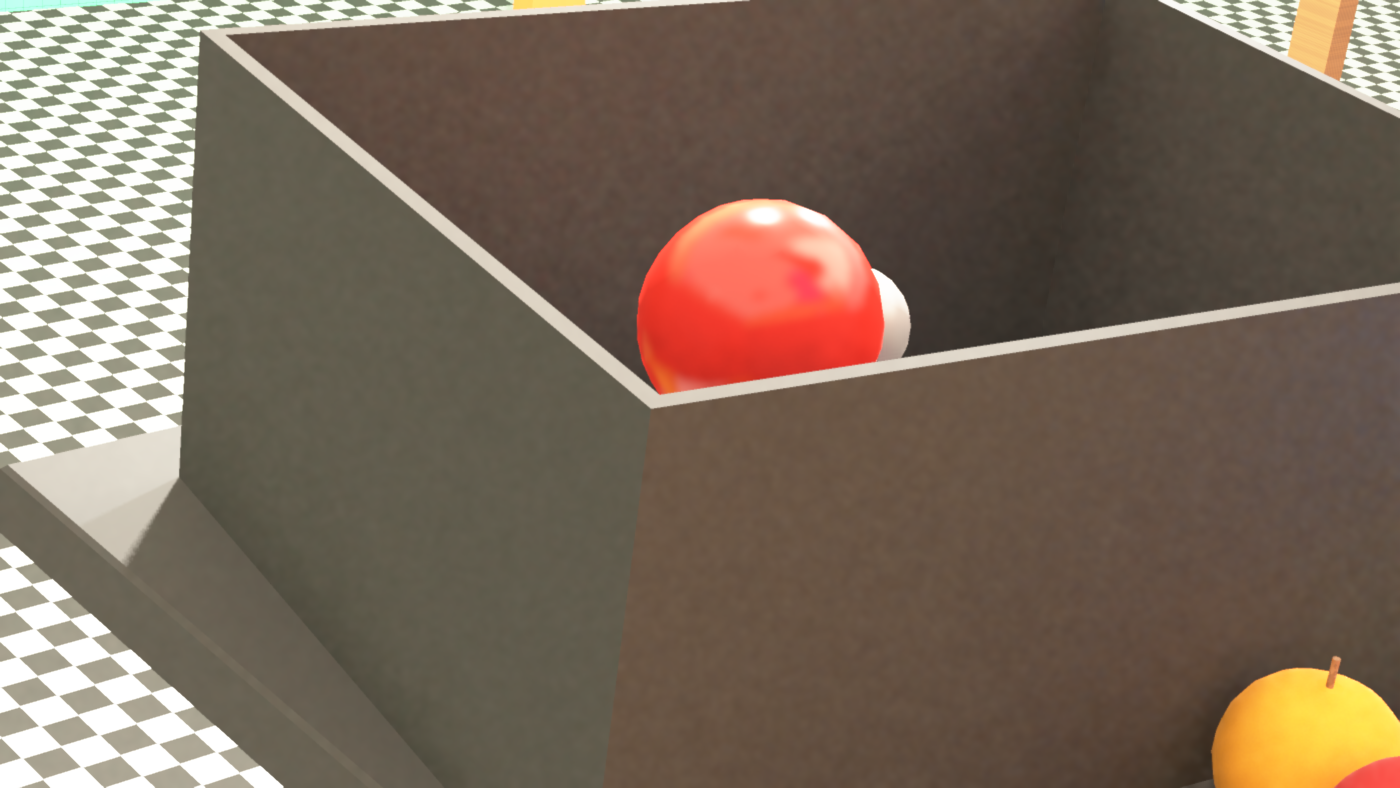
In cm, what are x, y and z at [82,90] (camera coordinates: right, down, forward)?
(-82.2, -40.4, 364.9)

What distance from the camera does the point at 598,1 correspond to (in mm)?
4284

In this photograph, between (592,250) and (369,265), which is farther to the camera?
(592,250)

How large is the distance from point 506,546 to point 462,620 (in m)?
0.04

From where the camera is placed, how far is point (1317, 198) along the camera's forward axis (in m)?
1.04

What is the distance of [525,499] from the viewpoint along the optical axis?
76.6 centimetres

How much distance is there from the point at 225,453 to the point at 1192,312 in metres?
0.40

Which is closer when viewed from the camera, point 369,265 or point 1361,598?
point 369,265

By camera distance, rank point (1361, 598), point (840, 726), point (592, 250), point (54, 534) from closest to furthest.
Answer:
point (840, 726) < point (1361, 598) < point (54, 534) < point (592, 250)

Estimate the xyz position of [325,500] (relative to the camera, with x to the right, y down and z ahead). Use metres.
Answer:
(-0.121, 0.034, 0.885)

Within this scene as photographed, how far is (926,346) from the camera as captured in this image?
1158 millimetres

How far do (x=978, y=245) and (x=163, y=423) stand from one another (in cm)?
179.0

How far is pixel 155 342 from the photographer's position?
297.8cm

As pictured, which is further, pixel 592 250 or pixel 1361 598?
pixel 592 250

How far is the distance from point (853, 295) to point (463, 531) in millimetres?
148

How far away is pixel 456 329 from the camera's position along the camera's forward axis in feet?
2.59

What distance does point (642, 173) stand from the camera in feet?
3.41

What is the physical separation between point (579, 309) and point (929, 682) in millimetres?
298

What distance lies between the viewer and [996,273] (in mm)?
1161

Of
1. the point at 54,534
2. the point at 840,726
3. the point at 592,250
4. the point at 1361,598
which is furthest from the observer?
the point at 592,250

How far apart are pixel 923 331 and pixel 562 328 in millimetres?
434

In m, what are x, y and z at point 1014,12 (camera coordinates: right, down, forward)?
(0.127, -0.154, 1.104)

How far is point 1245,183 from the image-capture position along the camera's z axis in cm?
107.1
